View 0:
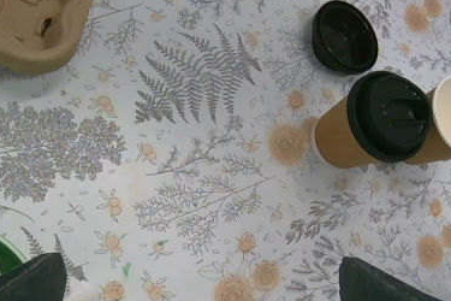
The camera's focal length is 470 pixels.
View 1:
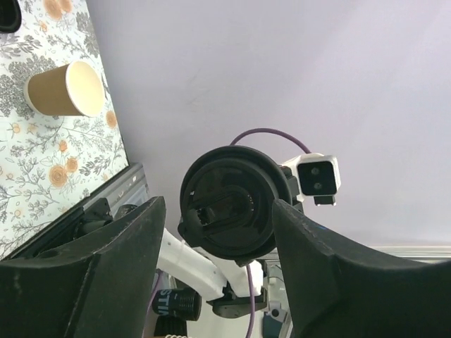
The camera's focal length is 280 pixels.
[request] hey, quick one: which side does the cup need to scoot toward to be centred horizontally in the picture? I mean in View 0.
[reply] left
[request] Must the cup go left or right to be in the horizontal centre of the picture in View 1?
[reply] right
